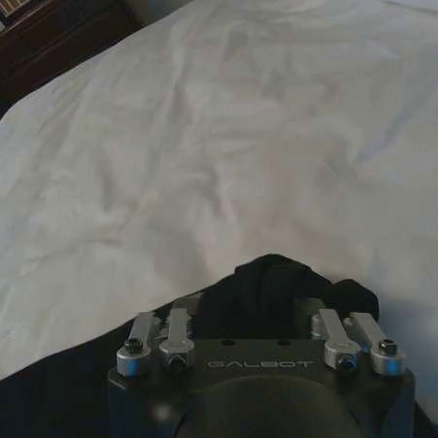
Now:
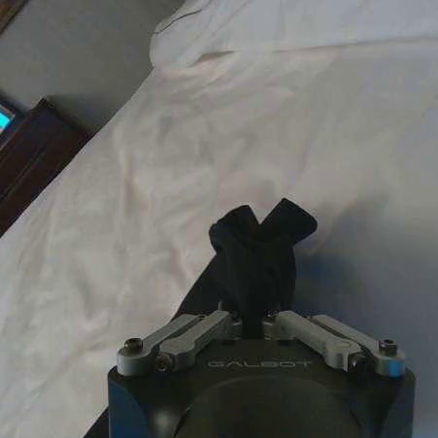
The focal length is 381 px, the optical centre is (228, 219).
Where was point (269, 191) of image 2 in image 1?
[342, 152]
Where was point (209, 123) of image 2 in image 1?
[287, 56]
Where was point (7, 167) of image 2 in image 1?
[45, 26]
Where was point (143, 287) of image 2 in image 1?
[171, 201]
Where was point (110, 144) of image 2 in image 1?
[165, 40]
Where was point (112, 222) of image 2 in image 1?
[151, 123]
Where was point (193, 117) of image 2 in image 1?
[271, 43]
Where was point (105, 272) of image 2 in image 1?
[132, 171]
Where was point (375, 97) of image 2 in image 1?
out of view
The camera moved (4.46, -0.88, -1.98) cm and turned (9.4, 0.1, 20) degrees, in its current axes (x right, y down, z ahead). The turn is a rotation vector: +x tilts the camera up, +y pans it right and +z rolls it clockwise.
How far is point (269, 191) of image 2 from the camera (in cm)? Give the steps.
Match in image 1: (342, 152)
Lens distortion: small
Corrected for the turn = (342, 152) rotated by (-9.4, -0.1, -20) degrees = (320, 180)
Parallax in x = 320 - 269 = 51 px
Pixels from centre = 320 - 228 = 92 px
Depth = (focal length · move right - pixels from centre · move ahead) / parallax = (381 · 4.46 - 92 · (-1.98)) / 51 = (1699.26 - (-182.16)) / 51 = 1881.42 / 51 = 36.9 cm
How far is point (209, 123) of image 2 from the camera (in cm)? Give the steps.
Match in image 1: (287, 56)
Lens distortion: small
Corrected for the turn = (287, 56) rotated by (-9.4, -0.1, -20) degrees = (237, 115)
Parallax in x = 237 - 209 = 28 px
Pixels from centre = 237 - 228 = 9 px
Depth = (focal length · move right - pixels from centre · move ahead) / parallax = (381 · 4.46 - 9 · (-1.98)) / 28 = (1699.26 - (-17.82)) / 28 = 1717.08 / 28 = 61.3 cm
